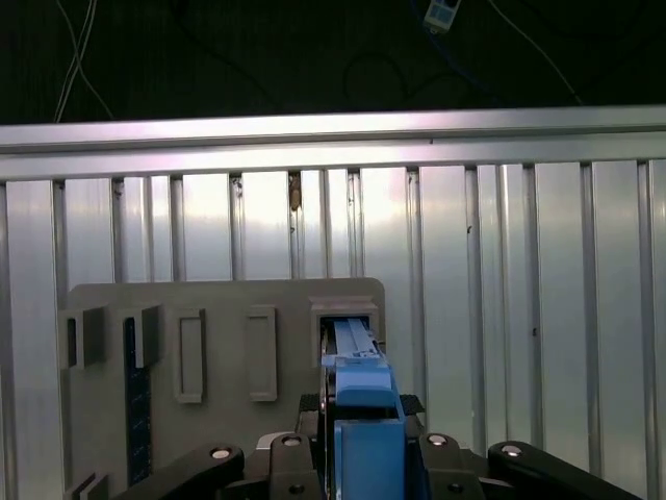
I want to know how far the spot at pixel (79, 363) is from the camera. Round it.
Approx. 10 inches.

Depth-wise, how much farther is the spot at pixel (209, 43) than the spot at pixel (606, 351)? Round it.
Approx. 33 inches.

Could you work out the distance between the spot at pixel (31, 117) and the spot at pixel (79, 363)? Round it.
Approx. 46 inches.

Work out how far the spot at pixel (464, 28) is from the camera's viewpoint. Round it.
Approx. 43 inches.

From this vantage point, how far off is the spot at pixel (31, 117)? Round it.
Approx. 44 inches.

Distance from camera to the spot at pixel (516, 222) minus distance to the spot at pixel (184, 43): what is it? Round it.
Approx. -33 inches.

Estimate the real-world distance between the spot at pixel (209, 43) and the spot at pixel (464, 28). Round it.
Approx. 27 inches.

